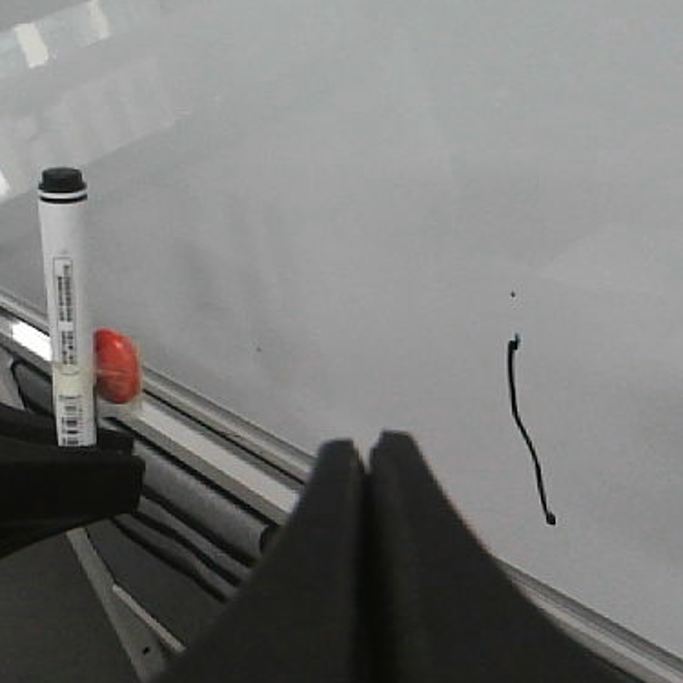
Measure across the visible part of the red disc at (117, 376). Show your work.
Real size ≈ 2.6 cm
Endpoints: (117, 332), (117, 403)
Apparent size = 403 - 332 = 71 px
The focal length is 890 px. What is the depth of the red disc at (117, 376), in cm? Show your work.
Distance from the camera = focal length × real size / apparent size = 890 × 2.6 / 71 = 32.6 cm
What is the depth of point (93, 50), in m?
0.415
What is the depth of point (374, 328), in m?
0.355
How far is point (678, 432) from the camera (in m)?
0.263
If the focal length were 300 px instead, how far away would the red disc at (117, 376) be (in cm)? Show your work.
Distance from the camera = focal length × real size / apparent size = 300 × 2.6 / 71 = 11.0 cm
